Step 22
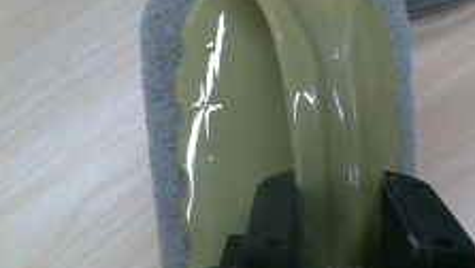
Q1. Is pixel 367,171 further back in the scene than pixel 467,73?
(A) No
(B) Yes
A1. (A) No

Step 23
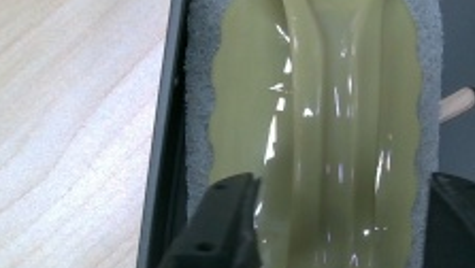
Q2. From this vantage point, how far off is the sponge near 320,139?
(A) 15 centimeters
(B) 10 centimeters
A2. (B) 10 centimeters

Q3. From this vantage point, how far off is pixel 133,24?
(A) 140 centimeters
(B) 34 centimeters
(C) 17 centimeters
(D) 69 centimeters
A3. (C) 17 centimeters

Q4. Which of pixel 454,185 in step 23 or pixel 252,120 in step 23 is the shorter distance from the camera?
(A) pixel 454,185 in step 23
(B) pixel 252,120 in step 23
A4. (A) pixel 454,185 in step 23

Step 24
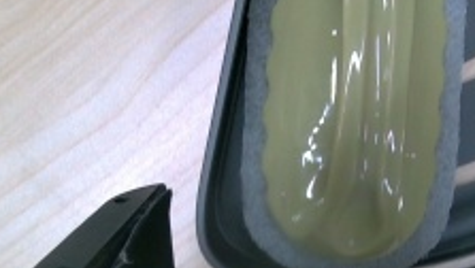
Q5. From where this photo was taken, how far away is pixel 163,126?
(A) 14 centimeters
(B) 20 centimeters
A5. (B) 20 centimeters

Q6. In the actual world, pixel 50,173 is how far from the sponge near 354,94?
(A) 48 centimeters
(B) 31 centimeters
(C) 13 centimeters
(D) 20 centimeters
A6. (C) 13 centimeters

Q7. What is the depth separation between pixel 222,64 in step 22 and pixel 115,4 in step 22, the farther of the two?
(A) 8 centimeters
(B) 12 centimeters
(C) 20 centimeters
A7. (B) 12 centimeters

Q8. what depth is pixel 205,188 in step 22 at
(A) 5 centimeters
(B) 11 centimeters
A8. (B) 11 centimeters

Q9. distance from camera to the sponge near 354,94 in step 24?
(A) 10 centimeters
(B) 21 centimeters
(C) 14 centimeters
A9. (C) 14 centimeters

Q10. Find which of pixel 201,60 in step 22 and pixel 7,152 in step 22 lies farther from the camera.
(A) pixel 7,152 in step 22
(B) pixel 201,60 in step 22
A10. (A) pixel 7,152 in step 22

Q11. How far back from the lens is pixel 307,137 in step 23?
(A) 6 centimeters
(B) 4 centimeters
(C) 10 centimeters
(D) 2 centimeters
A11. (C) 10 centimeters

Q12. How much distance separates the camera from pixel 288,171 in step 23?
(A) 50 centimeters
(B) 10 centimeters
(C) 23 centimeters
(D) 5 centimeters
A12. (B) 10 centimeters

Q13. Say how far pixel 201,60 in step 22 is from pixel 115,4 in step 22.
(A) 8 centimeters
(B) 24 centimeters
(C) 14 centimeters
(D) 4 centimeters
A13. (C) 14 centimeters

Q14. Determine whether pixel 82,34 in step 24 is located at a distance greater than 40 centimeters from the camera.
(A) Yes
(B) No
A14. (B) No

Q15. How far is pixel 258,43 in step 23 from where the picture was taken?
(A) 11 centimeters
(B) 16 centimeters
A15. (A) 11 centimeters

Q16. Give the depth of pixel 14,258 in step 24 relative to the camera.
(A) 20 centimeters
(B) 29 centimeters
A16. (A) 20 centimeters

